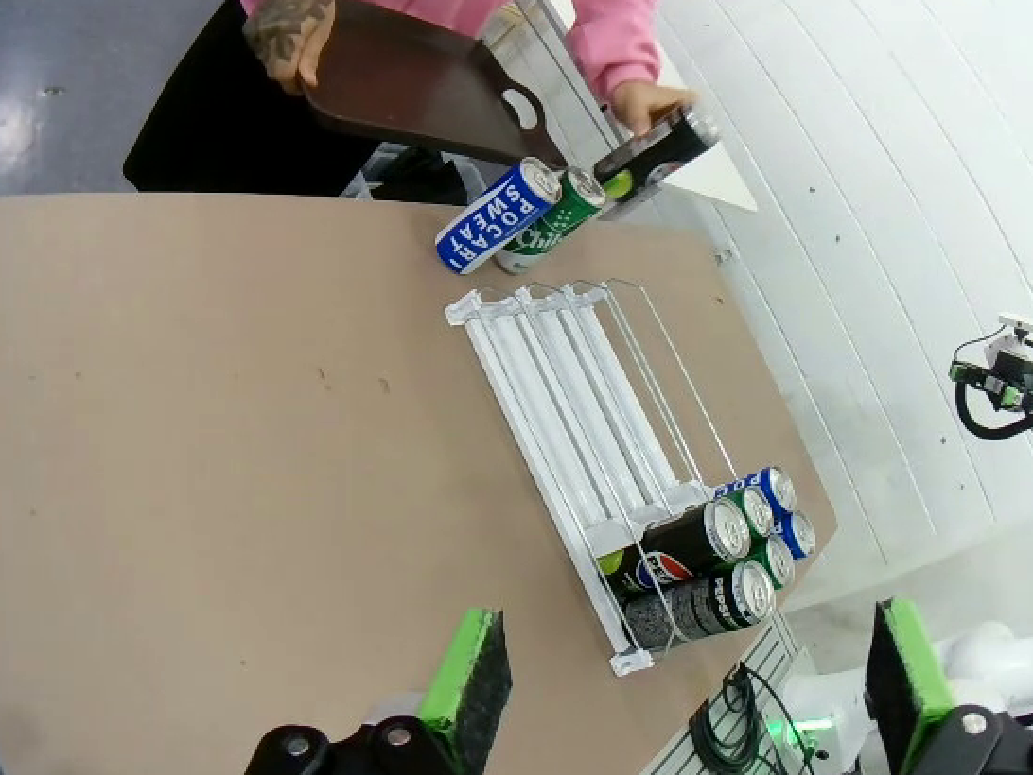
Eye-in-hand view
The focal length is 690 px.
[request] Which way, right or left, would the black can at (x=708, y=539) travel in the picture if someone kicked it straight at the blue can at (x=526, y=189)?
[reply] Left.
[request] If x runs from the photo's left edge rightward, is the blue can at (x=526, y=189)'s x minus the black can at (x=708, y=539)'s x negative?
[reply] Yes.
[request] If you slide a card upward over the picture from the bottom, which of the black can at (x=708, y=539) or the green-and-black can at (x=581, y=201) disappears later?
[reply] The green-and-black can.
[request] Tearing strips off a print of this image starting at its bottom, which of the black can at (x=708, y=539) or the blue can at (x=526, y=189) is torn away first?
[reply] The black can.
